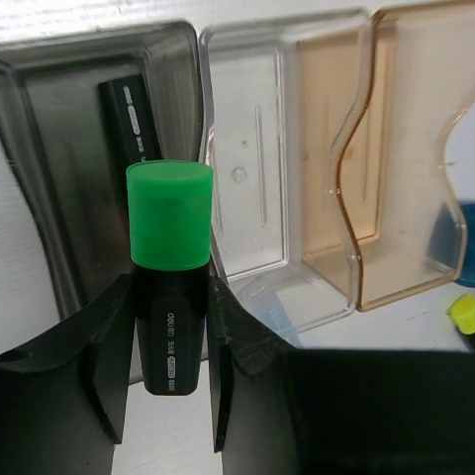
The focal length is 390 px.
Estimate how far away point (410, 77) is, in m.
0.260
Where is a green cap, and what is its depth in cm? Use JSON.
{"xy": [167, 213], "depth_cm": 11.5}
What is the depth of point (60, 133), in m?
0.205
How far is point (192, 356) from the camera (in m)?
0.140
